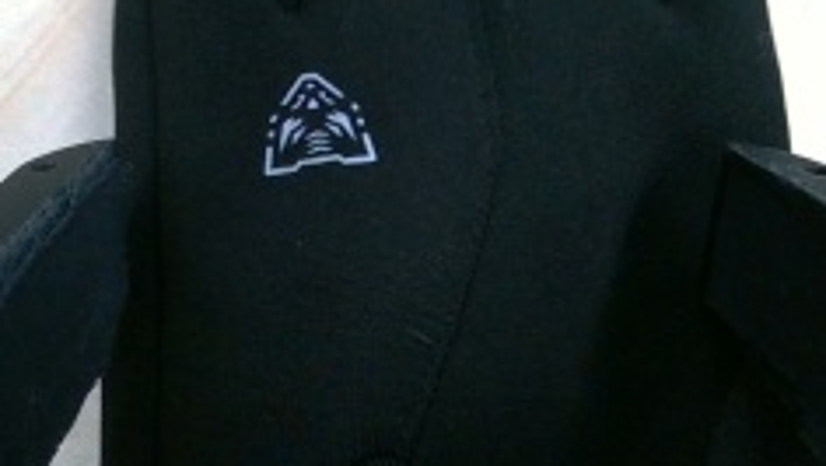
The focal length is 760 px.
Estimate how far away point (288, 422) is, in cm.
9.3
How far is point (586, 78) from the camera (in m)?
0.11
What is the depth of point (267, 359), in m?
0.10
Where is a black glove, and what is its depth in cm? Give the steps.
Location: (446, 64)
Endpoints: (120, 134), (785, 134)
Span in pixels = 785 - 120 = 665 px
Real span ~ 10.0 cm
Depth = focal length * real span / span in pixels = 760 * 10.0 / 665 = 11.4 cm
